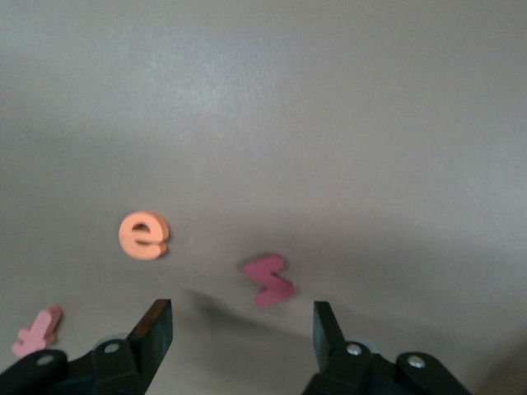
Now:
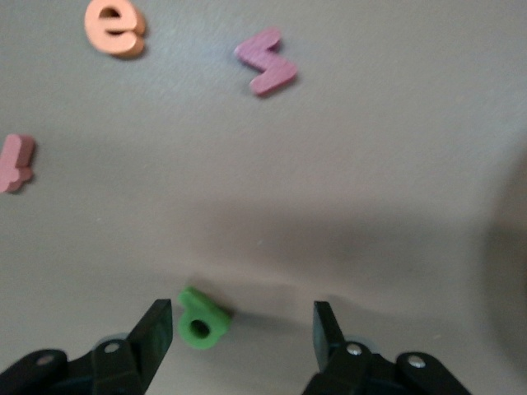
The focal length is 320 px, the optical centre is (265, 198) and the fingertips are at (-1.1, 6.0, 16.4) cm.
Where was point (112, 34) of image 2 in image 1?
[141, 244]
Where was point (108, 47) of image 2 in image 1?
[137, 254]
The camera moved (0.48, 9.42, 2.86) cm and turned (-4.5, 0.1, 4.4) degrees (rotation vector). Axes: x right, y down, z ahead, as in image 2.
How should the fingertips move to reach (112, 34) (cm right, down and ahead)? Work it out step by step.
Match in image 1: (141, 244)
Lens distortion: small
With the camera's turn undone = (141, 244) rotated by (4.5, -0.1, -4.4) degrees = (144, 228)
Disparity in y = 228 - 34 = 194 px
Pixels from centre = 228 - 198 = 30 px
Depth = (focal length * move down - pixels from centre * move ahead) / disparity = (320 * 9.42 - 30 * 2.86) / 194 = (3014.4 - 85.8) / 194 = 2928.6 / 194 = 15.1 cm
Right of the camera ≈ -7.3 cm
Down from the camera ≈ -7.9 cm
Offset = (right, down, depth) - fingertips = (-7.3, -7.9, 15.1) - (-1.1, 6.0, 16.4) = (-6.2, -13.9, -1.3) cm
Between the fingers? no
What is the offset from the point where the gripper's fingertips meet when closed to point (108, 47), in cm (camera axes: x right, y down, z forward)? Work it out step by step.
Match in image 1: (137, 254)
Lens distortion: small
With the camera's turn undone = (137, 254) rotated by (4.5, -0.1, -4.4) degrees = (142, 238)
Disparity in y = 238 - 47 = 191 px
Pixels from centre = 238 - 198 = 40 px
Depth = (focal length * move down - pixels from centre * move ahead) / disparity = (320 * 9.42 - 40 * 2.86) / 191 = (3014.4 - 114.4) / 191 = 2900 / 191 = 15.2 cm
Right of the camera ≈ -7.6 cm
Down from the camera ≈ -7.3 cm
Offset = (right, down, depth) - fingertips = (-7.6, -7.3, 15.2) - (-1.1, 6.0, 16.4) = (-6.5, -13.3, -1.2) cm
Between the fingers? no
